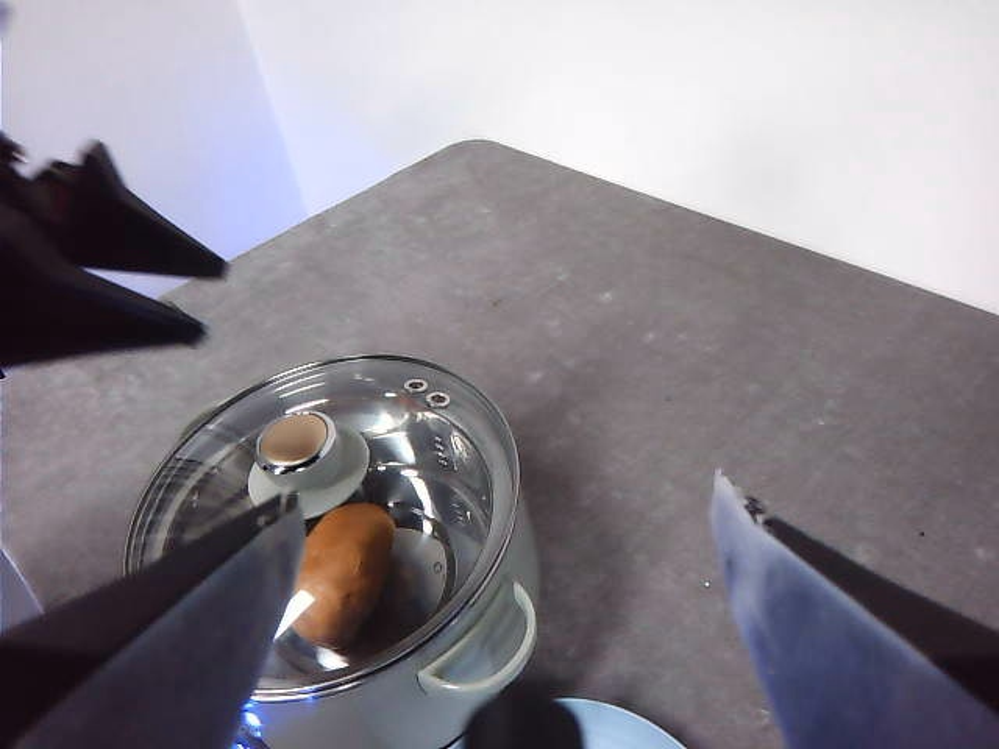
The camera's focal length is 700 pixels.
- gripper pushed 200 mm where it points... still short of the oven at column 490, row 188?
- I don't see the oven anywhere in the frame.
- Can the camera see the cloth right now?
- No.
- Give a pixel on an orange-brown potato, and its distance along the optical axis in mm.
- column 347, row 567, 435 mm
